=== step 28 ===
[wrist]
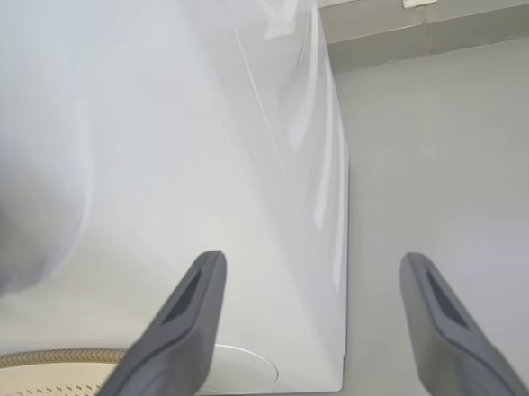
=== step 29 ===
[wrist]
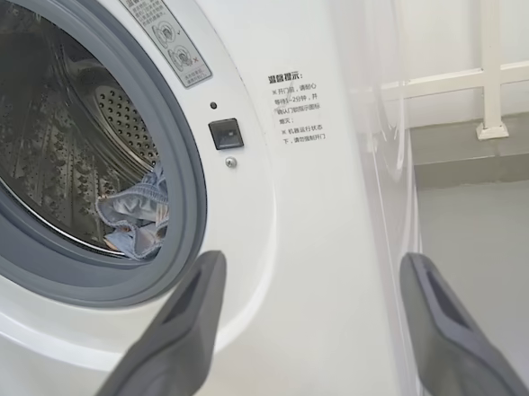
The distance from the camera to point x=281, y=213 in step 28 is 30.4 centimeters.
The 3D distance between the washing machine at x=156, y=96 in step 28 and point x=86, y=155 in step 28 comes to 6.8 centimeters.
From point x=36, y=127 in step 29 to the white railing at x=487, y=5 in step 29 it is 98.4 centimeters.
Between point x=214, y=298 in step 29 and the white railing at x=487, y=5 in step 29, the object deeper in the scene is the white railing at x=487, y=5 in step 29.
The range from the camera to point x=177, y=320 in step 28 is 8.4 centimeters.
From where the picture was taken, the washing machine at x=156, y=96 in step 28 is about 23.9 centimeters away.
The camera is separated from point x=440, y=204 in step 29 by 103.9 centimeters.
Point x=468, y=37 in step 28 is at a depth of 94.6 centimeters.
